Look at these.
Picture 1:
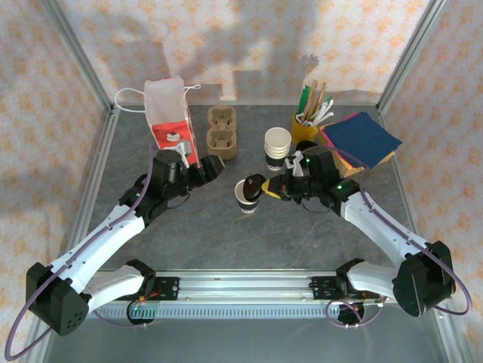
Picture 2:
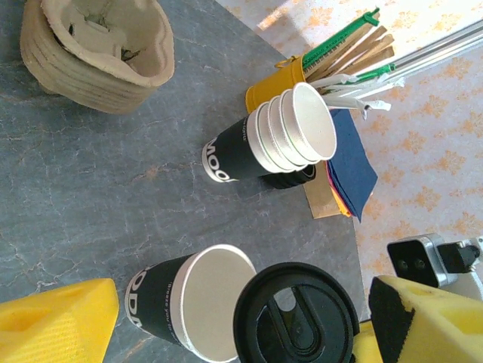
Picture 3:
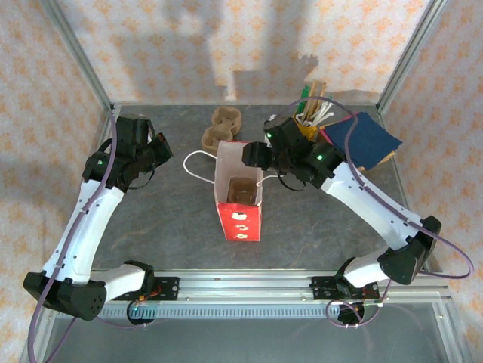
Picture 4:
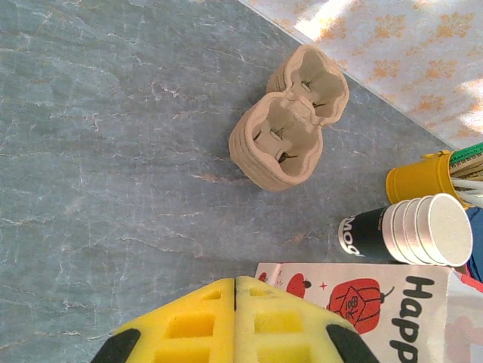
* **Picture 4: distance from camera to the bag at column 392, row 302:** 0.211 metres
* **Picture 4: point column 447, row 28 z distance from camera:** 0.481 metres
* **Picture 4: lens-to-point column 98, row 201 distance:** 0.337 metres
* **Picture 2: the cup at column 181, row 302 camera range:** 0.206 metres
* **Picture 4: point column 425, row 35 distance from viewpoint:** 0.500 metres
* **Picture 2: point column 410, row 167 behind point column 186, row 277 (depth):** 0.502 metres
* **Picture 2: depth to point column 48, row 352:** 0.064 metres
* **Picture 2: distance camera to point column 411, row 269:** 0.245 metres
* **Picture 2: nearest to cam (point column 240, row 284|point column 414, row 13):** point column 240, row 284
